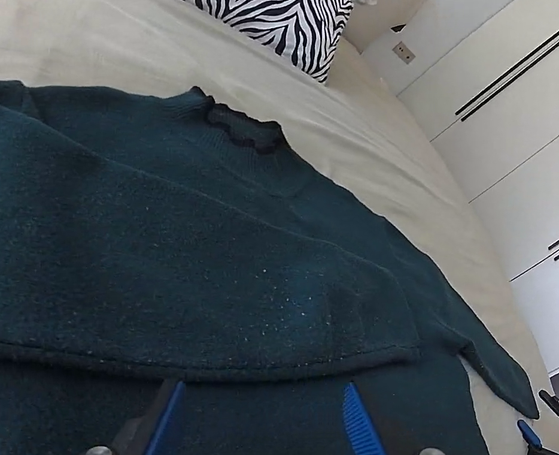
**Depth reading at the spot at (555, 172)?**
145.7 cm

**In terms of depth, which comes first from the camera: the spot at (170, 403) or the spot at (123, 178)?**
the spot at (170, 403)

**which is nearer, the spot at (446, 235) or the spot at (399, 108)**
the spot at (446, 235)

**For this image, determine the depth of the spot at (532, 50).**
163.2 cm

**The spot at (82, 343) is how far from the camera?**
12.8 cm

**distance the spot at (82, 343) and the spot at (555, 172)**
201.5 cm

